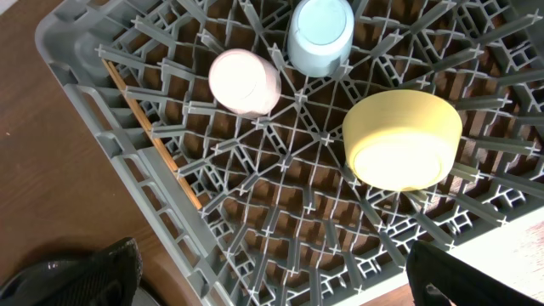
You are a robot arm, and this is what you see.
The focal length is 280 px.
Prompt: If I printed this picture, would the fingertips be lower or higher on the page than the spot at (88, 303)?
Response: higher

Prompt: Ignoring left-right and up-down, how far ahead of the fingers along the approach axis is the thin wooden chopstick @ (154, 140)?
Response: 27.9 centimeters

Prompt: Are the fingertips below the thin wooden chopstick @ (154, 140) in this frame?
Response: yes

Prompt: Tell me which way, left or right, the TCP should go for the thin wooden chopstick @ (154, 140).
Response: left

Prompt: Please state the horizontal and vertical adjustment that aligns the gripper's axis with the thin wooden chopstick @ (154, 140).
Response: left by 16.1 centimeters; down by 7.2 centimeters

